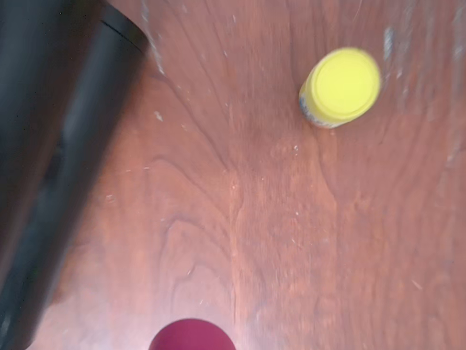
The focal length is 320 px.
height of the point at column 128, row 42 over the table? about 2 inches
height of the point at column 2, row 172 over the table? about 4 inches
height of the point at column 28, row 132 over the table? about 4 inches
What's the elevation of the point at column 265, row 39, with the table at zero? about 0 inches
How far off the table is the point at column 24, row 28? about 4 inches
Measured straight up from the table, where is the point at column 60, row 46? about 4 inches
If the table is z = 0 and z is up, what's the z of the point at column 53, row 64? about 4 inches
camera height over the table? about 8 inches
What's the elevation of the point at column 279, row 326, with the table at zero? about 0 inches
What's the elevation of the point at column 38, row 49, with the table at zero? about 4 inches
